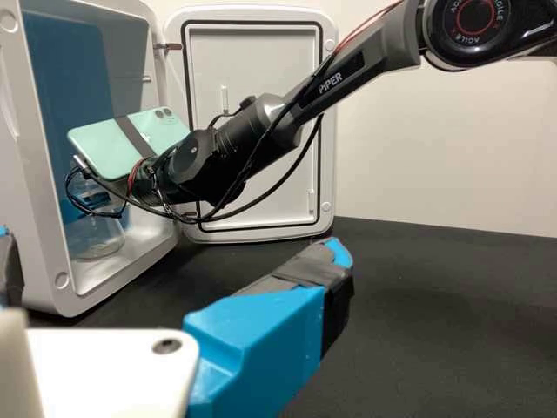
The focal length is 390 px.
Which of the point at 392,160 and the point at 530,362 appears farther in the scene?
the point at 392,160

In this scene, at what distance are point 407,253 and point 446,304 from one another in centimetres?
15.2

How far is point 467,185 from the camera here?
723mm

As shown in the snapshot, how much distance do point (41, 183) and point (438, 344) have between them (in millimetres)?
441

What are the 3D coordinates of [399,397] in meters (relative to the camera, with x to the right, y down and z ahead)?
(0.107, 0.163, 0.343)

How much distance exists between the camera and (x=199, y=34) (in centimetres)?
57.4

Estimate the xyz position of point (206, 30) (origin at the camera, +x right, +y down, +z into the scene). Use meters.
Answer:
(-0.102, -0.262, 0.575)

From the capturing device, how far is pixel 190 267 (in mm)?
592

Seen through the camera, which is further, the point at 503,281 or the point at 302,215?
the point at 302,215

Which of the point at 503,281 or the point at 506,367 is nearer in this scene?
the point at 506,367

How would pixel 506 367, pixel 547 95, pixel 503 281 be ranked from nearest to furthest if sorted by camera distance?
pixel 506 367, pixel 503 281, pixel 547 95

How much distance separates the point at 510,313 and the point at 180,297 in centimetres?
40.3

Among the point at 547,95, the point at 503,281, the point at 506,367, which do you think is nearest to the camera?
the point at 506,367

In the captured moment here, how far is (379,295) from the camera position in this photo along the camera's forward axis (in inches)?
19.90

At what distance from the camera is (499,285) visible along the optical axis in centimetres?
53.1

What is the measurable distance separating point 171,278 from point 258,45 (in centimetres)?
36.9

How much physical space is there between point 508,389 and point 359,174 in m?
0.486

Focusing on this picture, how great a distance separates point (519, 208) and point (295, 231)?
40.7cm

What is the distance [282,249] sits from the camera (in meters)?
0.654

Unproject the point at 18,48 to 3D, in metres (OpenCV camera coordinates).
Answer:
(-0.239, -0.151, 0.367)

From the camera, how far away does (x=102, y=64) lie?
58.4 cm

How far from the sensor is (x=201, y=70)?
1.942 ft

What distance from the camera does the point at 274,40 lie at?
59.3 cm
